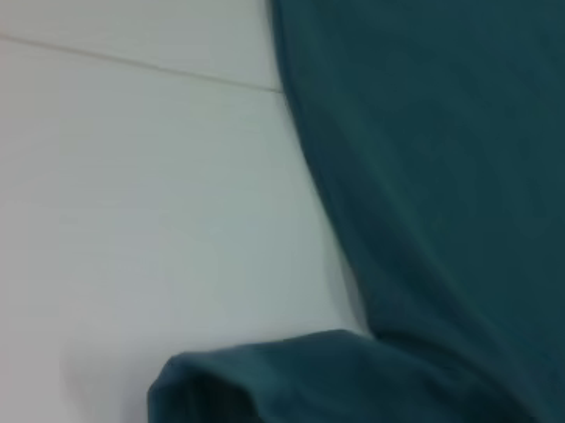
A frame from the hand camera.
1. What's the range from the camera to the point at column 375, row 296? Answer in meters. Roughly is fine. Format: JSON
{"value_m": 0.28}
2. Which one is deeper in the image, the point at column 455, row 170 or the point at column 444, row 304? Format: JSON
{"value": "point at column 455, row 170"}
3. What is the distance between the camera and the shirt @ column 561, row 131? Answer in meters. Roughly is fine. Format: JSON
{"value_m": 0.38}
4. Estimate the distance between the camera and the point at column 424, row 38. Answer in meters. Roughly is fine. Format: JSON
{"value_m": 0.40}
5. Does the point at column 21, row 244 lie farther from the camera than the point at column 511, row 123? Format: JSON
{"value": false}
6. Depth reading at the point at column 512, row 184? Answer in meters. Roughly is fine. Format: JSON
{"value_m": 0.34}
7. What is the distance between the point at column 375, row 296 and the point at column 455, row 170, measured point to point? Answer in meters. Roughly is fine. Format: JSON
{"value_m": 0.08}
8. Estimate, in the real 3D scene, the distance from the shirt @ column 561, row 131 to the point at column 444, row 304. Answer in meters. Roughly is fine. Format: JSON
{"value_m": 0.14}
